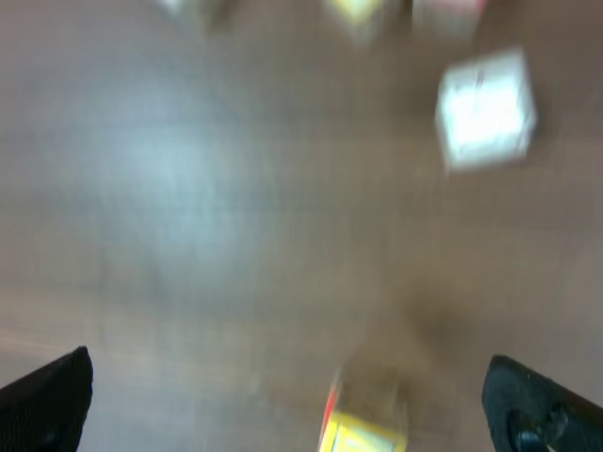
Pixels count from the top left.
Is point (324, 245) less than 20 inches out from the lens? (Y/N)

Y

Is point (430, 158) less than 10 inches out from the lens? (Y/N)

Y

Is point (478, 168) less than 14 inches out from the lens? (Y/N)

Y

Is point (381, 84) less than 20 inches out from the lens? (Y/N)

Y

